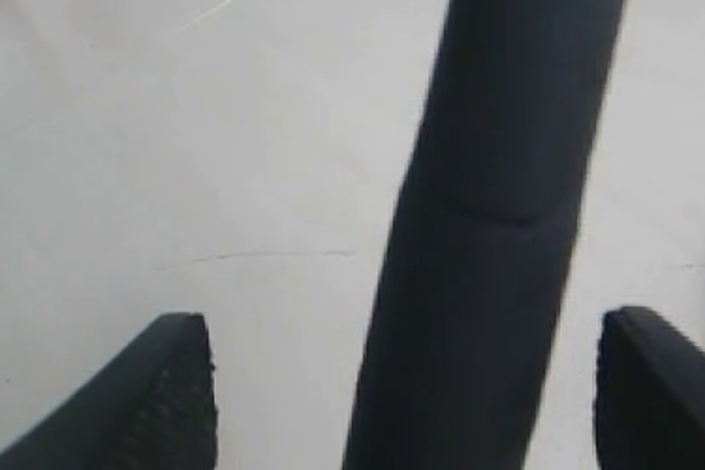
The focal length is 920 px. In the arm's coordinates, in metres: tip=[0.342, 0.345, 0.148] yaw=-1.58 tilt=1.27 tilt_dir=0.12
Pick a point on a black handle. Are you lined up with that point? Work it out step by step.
Black handle: pixel (502, 215)
Spot straight below the gripper: below the image
Error right in the image ≈ 0.022 m
Error up in the image ≈ -0.010 m (measured parallel to the ground, though from here the point appears above the landing spot)
Image right, in the arm's axes = (cos(yaw), sin(yaw)) = (cos(-1.58), sin(-1.58)) = (-0.009, -1.000)
Image up, in the arm's axes = (-sin(yaw), cos(yaw)) = (1.000, -0.009)
Move = error right · image right + error up · image up = 0.022 · (-0.009, -1.000) + (-0.010) · (1.000, -0.009) = (-0.010, -0.022) m
Goal = tip + move = (0.342, 0.345) + (-0.010, -0.022) = (0.332, 0.323) m
Distance to move = √((-0.010)² + (-0.022)²) = 0.024 m
Lined up (within 0.02 m)? 0.024 ≥ 0.02, so no
